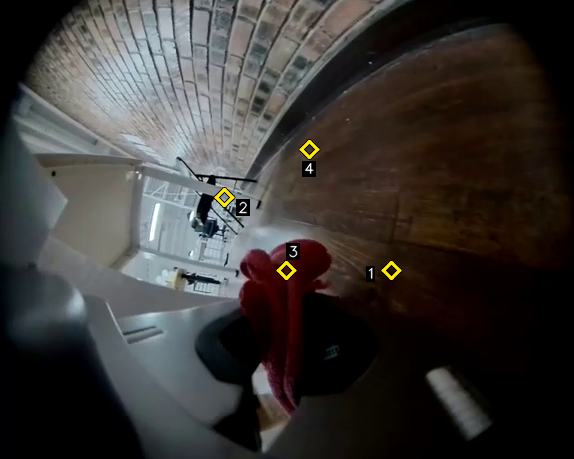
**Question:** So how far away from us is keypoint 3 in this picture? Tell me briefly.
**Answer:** Keypoint 3 is at a depth of 8.8 centimetres.

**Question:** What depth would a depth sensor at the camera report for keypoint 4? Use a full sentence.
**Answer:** From the viewpoint of this photo, keypoint 4 is 36.5 centimetres away.

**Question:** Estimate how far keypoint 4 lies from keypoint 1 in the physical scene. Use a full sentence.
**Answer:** In the real scene, keypoint 1 and keypoint 4 are separated by 37.1 centimetres, point to point.

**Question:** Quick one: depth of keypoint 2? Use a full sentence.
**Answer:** The distance from the camera to keypoint 2 comes out to 67.6 centimetres.

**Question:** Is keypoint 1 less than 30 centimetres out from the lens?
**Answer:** Yes

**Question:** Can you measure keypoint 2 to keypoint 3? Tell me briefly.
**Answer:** The 3D distance between keypoint 2 and keypoint 3 comes to 70.8 centimetres.

